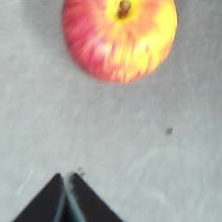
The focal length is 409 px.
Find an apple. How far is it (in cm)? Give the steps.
Pixel: (120, 22)
Edges: (62, 22), (177, 22)
Span in the image = 177 - 62 = 115 px
Real span: about 6.9 cm
Distance from the camera = focal length * real span / span in the image = 409 * 6.9 / 115 = 24.5 cm
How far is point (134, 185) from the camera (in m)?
0.291
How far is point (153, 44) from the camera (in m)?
0.240
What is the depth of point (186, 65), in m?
0.297
